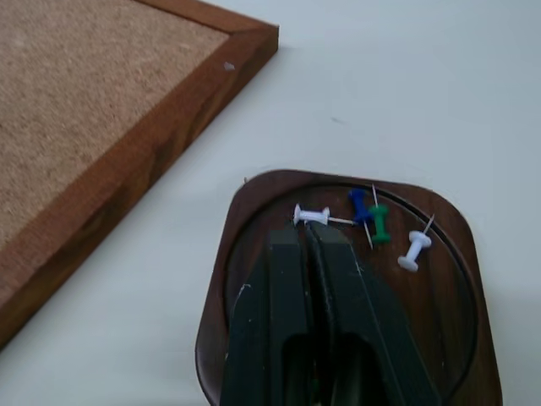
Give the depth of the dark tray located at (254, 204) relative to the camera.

13.4 centimetres or so.

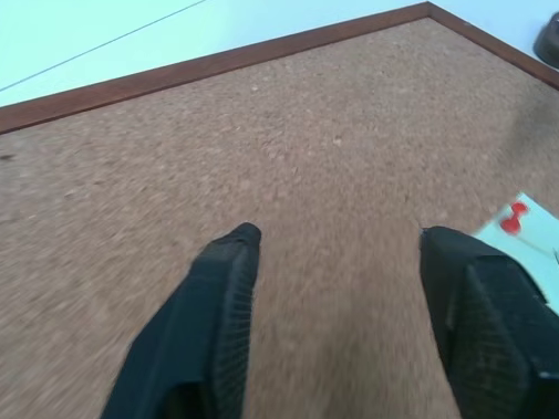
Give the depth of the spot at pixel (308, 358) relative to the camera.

13.6 centimetres or so.

